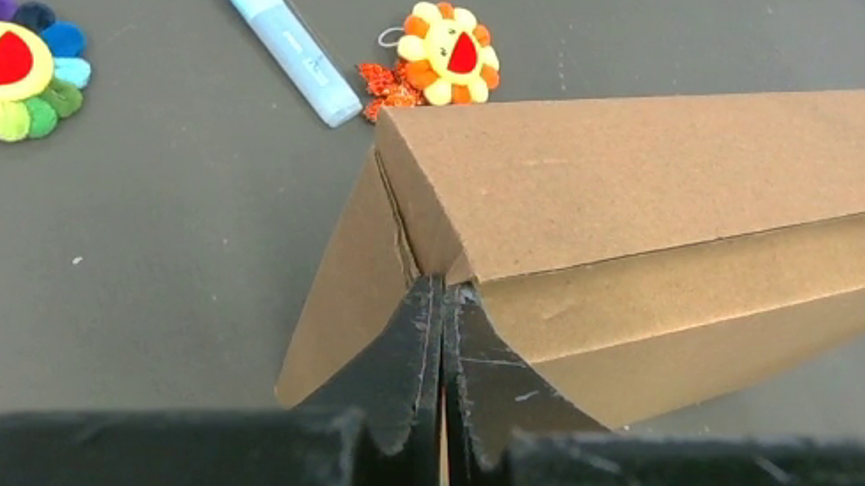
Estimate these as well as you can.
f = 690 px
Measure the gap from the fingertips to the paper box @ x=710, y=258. ~7.7 cm
